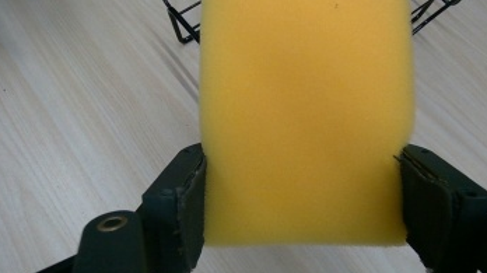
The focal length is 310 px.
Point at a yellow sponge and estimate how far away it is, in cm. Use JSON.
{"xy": [307, 65], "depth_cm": 9.4}
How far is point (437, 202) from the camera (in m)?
0.073
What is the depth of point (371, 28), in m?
0.095
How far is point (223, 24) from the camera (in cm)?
9.5
